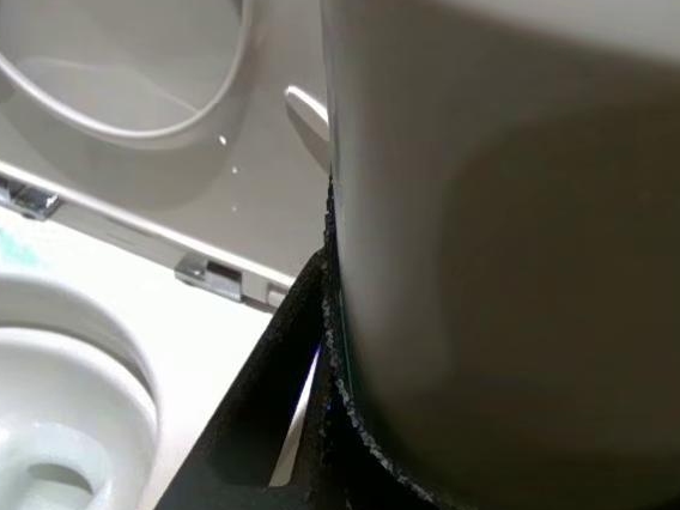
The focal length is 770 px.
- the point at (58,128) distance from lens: 57 centimeters
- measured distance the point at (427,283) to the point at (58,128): 55 centimeters
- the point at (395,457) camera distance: 9 centimeters
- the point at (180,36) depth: 52 centimeters
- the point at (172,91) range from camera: 53 centimeters
